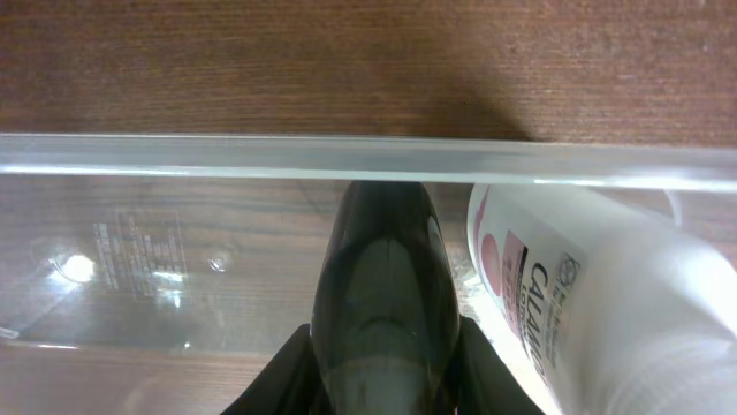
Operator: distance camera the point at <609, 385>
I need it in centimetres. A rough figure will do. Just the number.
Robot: 7
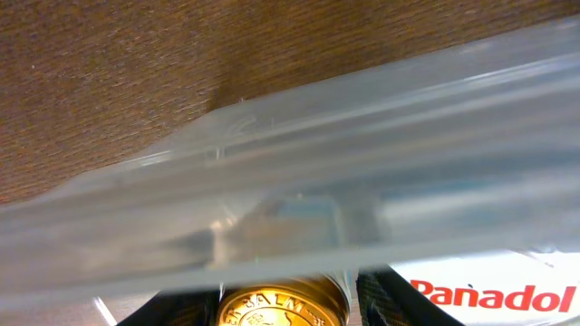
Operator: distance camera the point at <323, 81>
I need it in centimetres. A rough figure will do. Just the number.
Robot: 11
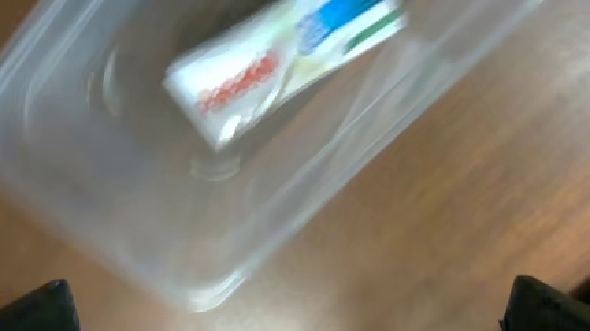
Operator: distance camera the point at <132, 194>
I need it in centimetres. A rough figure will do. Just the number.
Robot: 29
